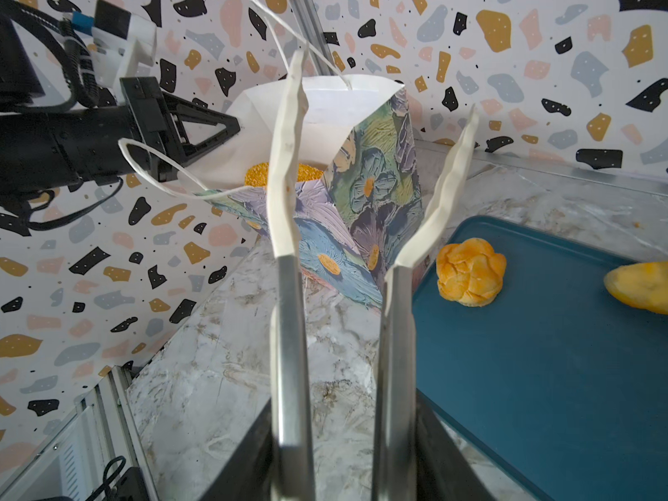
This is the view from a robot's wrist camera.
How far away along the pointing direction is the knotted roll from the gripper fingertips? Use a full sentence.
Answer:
Looking down the gripper's axis, the fingertips are behind the knotted roll by 9.5 inches.
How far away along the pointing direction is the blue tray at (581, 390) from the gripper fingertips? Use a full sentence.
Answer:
Looking down the gripper's axis, the fingertips are behind the blue tray by 5.2 inches.
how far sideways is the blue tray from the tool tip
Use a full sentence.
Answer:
The sideways correction needed to align the end effector with the blue tray is 9.6 inches to the right.
